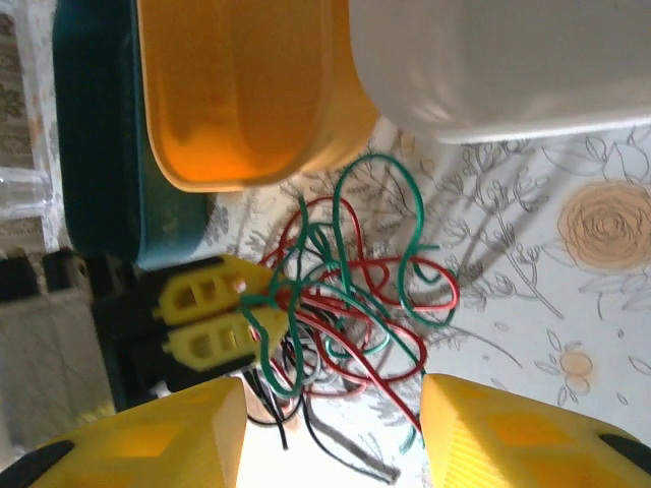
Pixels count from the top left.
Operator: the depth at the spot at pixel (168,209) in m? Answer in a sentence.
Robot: From the viewpoint of this photo, the spot at pixel (168,209) is 0.307 meters away.
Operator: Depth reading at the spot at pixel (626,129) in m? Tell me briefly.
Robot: The depth of the spot at pixel (626,129) is 0.162 meters.
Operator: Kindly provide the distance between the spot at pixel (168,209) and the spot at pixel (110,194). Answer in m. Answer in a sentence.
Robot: Taking depth into account, the spot at pixel (168,209) and the spot at pixel (110,194) are 0.149 meters apart.
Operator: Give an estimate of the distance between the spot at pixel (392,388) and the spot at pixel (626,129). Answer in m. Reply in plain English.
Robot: Straight-line distance, the spot at pixel (392,388) to the spot at pixel (626,129): 0.182 meters.
